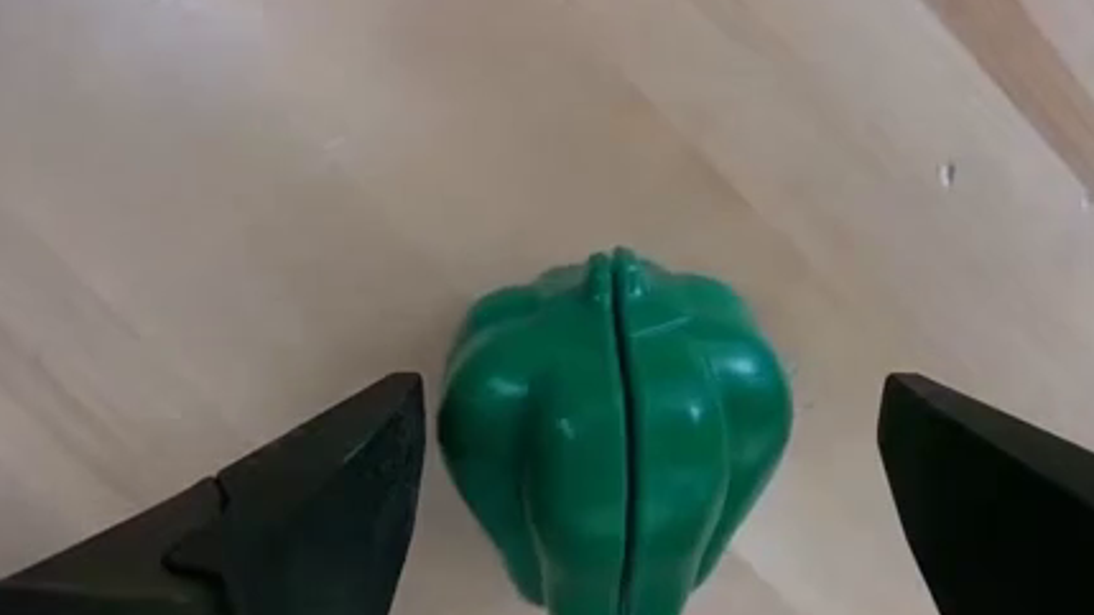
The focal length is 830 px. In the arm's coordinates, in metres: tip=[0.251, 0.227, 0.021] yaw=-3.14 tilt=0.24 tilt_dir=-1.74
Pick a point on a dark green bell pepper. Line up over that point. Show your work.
Dark green bell pepper: pixel (620, 440)
Spot straight below the gripper: (670, 416)
Error right in the picture ~ -0.007 m
Error up in the picture ~ 0.000 m
Picture right, in the arm's axes = (cos(yaw), sin(yaw)) = (cos(-3.14), sin(-3.14)) = (-1.000, -0.002)
Picture up, in the arm's axes = (-sin(yaw), cos(yaw)) = (0.002, -1.000)
Move = error right * picture right + error up * picture up = -0.007 * (-1.000, -0.002) + 0.000 * (0.002, -1.000) = (0.007, 0.000) m
Goal = tip + move = (0.251, 0.227) + (0.007, 0.000) = (0.258, 0.227) m
Distance to move = sqrt(0.007**2 + 0.000**2) = 0.007 m
Lined up before moving (within 0.02 m)? 0.007 < 0.02, so yes
